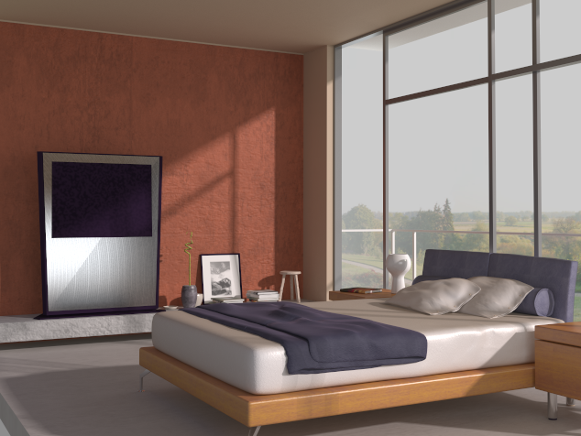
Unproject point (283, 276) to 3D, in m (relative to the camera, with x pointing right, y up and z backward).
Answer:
(-0.07, -0.65, -9.20)

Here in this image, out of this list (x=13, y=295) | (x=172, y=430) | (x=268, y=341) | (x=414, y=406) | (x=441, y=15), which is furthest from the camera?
(x=13, y=295)

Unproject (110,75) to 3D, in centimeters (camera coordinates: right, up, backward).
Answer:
(-187, 149, -858)

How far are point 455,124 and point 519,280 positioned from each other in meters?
20.2

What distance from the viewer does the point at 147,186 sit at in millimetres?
8341

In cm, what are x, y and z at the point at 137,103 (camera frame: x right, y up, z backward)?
(-161, 122, -871)

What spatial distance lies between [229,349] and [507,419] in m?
1.77

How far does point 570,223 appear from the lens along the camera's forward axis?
24482mm

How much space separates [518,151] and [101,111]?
18.7m

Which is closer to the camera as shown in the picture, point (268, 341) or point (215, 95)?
point (268, 341)

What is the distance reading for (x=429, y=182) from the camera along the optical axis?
25505mm

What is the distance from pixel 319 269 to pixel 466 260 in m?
3.11

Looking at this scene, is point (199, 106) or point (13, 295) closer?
point (13, 295)

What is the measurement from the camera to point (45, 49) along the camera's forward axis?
830cm

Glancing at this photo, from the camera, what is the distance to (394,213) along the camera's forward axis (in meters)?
25.8

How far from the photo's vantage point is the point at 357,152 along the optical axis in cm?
2604

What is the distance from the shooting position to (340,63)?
9090mm

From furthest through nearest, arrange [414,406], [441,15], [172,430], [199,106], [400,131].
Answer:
[400,131]
[199,106]
[441,15]
[414,406]
[172,430]

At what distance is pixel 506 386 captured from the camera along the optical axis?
4868 millimetres

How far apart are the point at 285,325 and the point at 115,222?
3.86 meters

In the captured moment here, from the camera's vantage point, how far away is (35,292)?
8.28m

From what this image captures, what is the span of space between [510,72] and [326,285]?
353 centimetres
